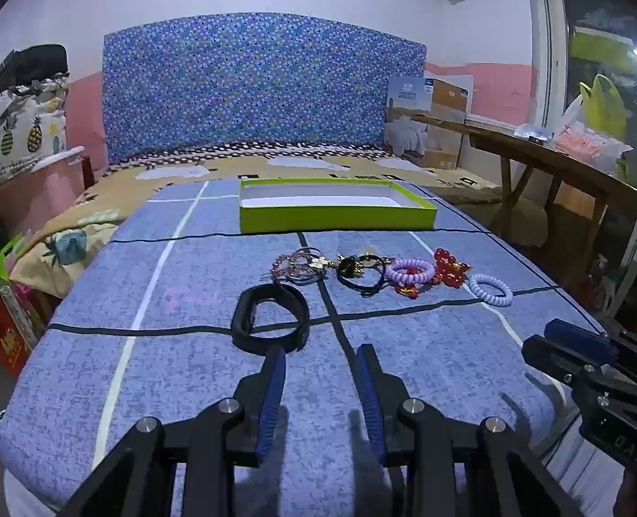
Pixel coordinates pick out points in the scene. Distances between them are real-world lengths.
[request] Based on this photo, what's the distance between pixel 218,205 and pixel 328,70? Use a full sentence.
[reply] The real-world distance between pixel 218,205 and pixel 328,70 is approximately 54.8 inches.
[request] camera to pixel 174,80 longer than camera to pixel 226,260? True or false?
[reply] true
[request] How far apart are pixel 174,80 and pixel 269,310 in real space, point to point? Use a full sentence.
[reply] Pixel 269,310 lies at a distance from pixel 174,80 of about 60.6 inches.
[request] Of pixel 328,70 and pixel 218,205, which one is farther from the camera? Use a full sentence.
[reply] Seen from the camera, of pixel 218,205 and pixel 328,70 the further one is pixel 328,70.
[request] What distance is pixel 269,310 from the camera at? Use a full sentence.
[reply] The distance from the camera to pixel 269,310 is 8.3 inches.
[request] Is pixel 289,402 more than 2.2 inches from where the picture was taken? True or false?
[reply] true
